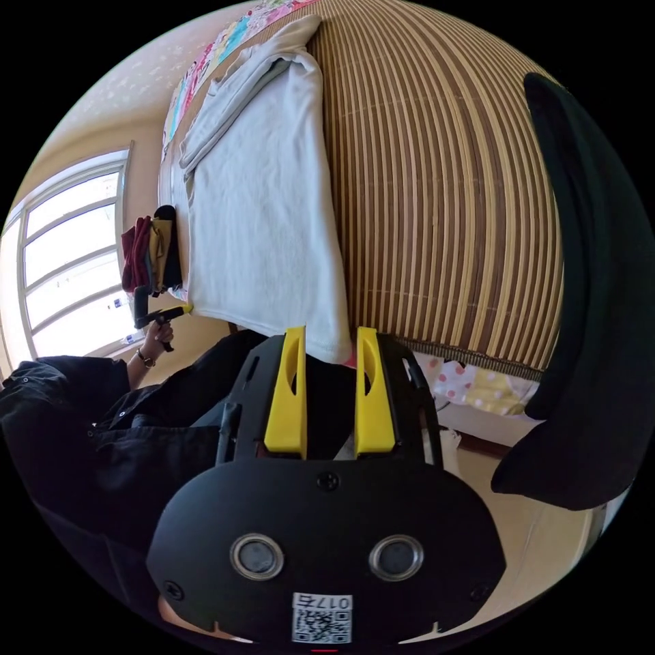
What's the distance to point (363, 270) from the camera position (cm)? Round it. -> 21
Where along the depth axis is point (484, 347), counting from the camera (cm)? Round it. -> 16
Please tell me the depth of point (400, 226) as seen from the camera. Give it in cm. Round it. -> 17
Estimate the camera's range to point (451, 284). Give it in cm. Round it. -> 16
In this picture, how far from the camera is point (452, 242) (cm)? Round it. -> 15
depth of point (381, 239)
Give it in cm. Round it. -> 18
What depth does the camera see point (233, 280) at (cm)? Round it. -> 37
